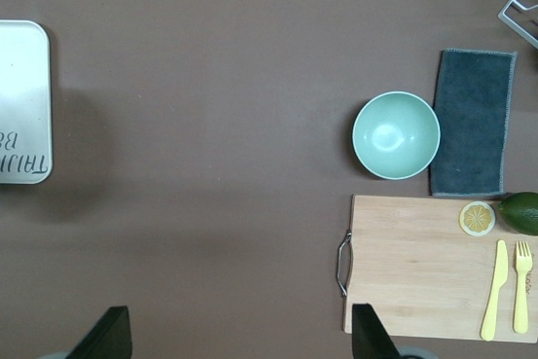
width of the mint bowl in scene (meters)	0.131
the mint bowl z-depth (meters)	0.606
